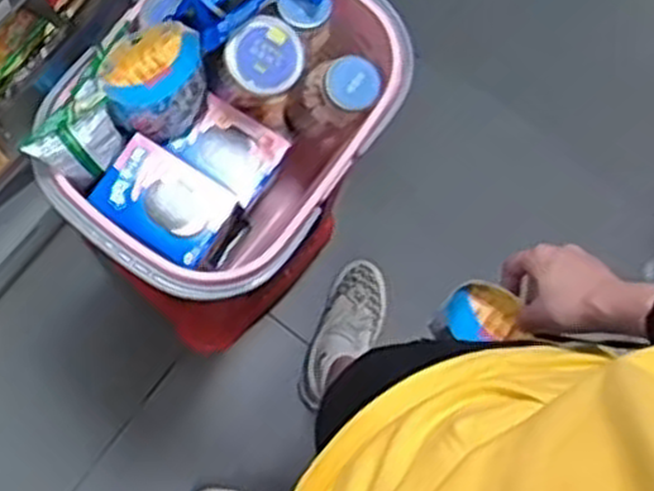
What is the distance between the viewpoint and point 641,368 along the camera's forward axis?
50.6 cm

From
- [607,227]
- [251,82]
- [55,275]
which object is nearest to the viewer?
[251,82]

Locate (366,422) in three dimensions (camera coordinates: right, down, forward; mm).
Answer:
(21, 116, 606)

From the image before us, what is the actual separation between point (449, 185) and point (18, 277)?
38.92 inches

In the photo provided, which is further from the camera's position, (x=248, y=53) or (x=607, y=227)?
(x=607, y=227)

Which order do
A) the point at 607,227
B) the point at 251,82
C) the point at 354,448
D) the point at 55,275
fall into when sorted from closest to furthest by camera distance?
the point at 354,448
the point at 251,82
the point at 55,275
the point at 607,227

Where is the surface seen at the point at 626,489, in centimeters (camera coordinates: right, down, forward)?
(11.6, 9.7, 39.8)

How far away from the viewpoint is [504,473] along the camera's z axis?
461mm

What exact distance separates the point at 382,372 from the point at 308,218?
0.681 ft

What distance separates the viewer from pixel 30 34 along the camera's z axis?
103.7 cm

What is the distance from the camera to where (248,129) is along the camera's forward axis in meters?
1.006

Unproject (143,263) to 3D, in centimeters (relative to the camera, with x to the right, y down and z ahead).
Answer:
(-19.3, 1.9, 88.8)

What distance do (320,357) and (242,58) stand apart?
718mm

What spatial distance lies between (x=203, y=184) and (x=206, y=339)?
65.6 cm

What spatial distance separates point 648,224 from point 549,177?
202 millimetres

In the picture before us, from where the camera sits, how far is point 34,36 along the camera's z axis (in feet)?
3.410

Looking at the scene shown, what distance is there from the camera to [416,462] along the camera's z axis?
1.726 ft

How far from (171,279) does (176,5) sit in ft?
1.014

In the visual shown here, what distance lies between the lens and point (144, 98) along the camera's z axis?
0.891 meters

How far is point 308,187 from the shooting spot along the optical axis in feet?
3.927

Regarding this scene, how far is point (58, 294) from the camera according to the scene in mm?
1534
